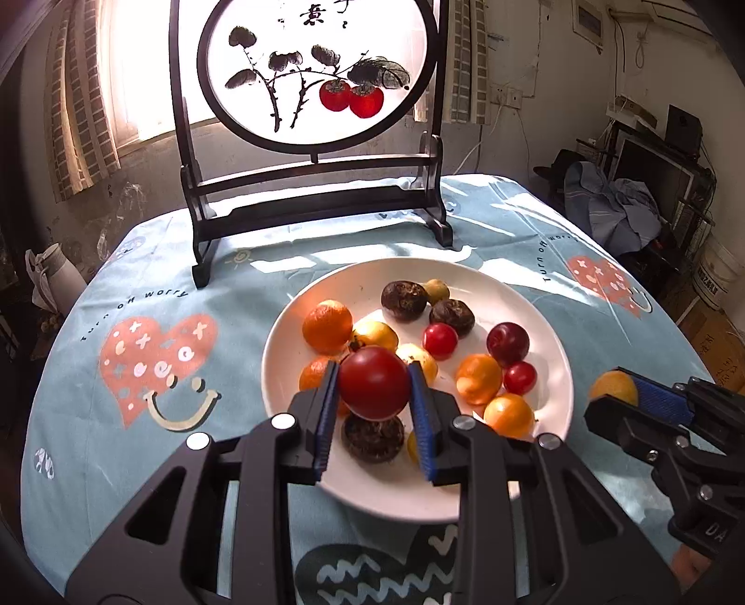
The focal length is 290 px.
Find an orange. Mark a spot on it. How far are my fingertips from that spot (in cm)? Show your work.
Where the fingertips would meet: pixel (372, 369), depth: about 13.1 cm
Orange: pixel (327, 326), depth: about 22.4 cm
Ahead = object depth - fingertip depth = 22.4 - 13.1 = 9.3 cm
Right of the fingertips: about -3.6 cm
Down from the fingertips: about -1.0 cm
Total distance = sqrt(ahead^2 + right^2 + down^2) = sqrt(9.3^2 + (-3.6)^2 + (-1.0)^2) = 10.0 cm
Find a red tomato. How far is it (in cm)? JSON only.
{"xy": [373, 379], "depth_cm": 10.7}
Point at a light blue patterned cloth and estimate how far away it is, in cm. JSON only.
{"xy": [487, 219], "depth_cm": 44.0}
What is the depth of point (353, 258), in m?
0.345
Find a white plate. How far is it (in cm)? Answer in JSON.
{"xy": [394, 490], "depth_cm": 15.4}
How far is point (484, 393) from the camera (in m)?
0.190
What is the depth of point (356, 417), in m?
0.179
